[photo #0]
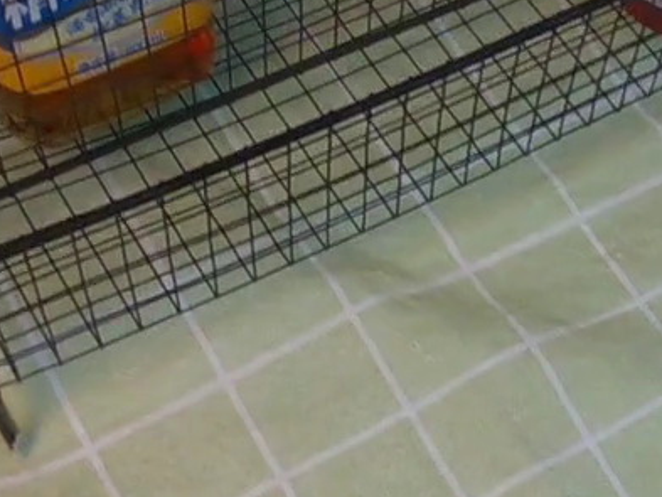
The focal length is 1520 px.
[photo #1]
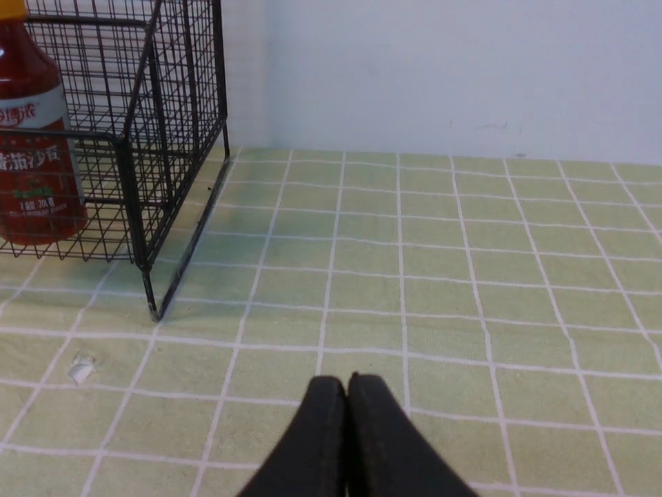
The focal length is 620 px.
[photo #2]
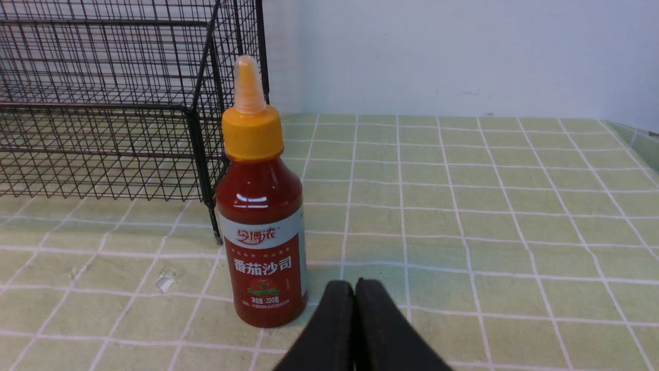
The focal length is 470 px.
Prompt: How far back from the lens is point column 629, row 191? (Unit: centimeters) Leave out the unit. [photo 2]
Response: 45.5

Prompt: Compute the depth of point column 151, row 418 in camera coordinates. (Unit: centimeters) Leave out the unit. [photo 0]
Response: 51.1

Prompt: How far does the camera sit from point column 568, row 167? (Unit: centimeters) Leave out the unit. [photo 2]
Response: 49.5

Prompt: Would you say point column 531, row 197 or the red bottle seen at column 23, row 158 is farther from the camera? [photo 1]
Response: point column 531, row 197

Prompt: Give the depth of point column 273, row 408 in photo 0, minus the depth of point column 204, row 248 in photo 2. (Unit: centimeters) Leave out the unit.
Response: 12.6

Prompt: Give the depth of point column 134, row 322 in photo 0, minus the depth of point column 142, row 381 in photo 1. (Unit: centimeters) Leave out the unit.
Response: 18.4

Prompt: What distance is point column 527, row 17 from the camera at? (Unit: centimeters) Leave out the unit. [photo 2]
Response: 52.3

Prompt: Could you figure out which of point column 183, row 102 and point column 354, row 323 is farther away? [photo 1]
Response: point column 183, row 102

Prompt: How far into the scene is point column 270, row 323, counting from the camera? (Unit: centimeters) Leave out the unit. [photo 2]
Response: 31.9

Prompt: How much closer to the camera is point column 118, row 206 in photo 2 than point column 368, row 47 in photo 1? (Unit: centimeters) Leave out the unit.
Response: 10.5

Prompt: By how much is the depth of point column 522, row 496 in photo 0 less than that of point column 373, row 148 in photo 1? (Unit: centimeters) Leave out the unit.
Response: 10.1

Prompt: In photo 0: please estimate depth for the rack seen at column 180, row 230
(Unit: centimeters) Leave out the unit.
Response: 55.3

